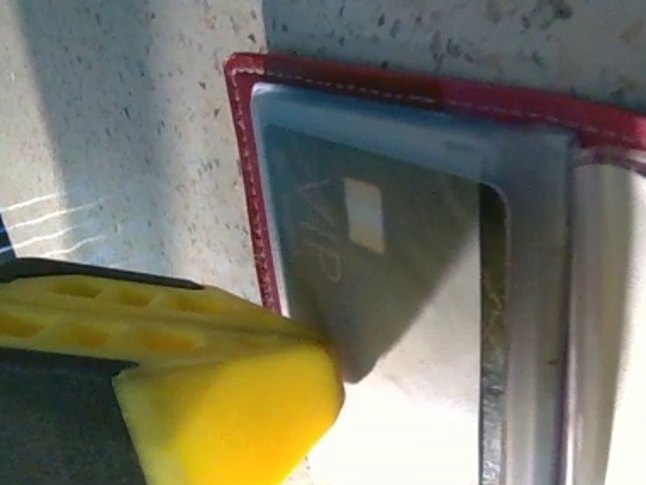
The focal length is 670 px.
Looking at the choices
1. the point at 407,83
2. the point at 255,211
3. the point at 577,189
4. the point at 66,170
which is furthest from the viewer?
the point at 66,170

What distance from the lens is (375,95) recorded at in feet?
0.36

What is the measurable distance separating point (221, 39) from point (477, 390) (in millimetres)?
97

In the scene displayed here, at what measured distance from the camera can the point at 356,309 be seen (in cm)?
11.6

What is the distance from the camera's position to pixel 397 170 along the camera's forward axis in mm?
95

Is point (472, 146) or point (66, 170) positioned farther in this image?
point (66, 170)

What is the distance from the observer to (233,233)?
18.4cm

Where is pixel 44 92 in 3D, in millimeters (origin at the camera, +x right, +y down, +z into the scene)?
(-120, -65, 303)

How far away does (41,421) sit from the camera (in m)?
0.10

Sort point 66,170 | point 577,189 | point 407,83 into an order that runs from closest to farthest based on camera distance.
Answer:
1. point 577,189
2. point 407,83
3. point 66,170

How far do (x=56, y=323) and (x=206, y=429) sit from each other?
3.2 cm

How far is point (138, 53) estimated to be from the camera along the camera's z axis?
19.6cm

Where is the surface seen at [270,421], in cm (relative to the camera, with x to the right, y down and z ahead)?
(-0.8, 2.9, 10.9)

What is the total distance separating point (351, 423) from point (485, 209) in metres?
0.07

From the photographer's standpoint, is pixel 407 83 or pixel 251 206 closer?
pixel 407 83

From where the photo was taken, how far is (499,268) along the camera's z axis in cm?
8.5

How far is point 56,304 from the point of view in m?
0.12

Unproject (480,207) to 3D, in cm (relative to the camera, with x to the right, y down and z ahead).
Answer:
(2.0, -0.4, 8.4)

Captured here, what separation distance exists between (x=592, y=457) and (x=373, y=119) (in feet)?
0.19

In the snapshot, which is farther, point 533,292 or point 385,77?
point 385,77

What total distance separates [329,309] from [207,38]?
0.07 metres

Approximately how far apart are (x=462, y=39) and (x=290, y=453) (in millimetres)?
72

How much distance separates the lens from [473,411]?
3.92 inches
